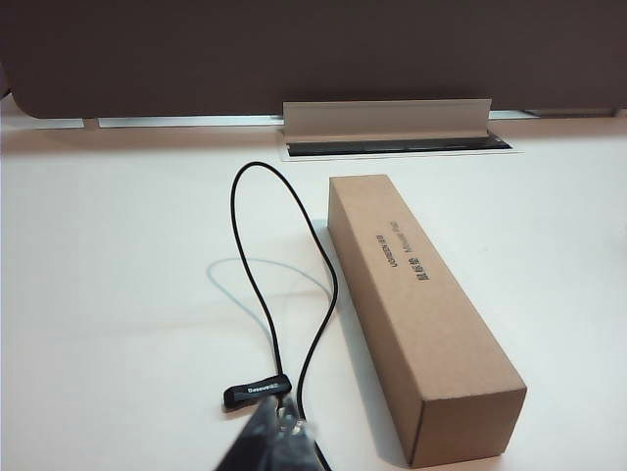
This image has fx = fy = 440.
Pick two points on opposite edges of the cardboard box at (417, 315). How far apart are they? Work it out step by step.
Actual span: about 8.7 cm
Endpoints: (365, 333), (468, 298)
Apparent span = sqrt((468 - 365)^2 + (333 - 298)^2) = 109 px
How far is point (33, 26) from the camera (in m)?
0.631
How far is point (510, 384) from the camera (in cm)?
26.2
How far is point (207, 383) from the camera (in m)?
0.334
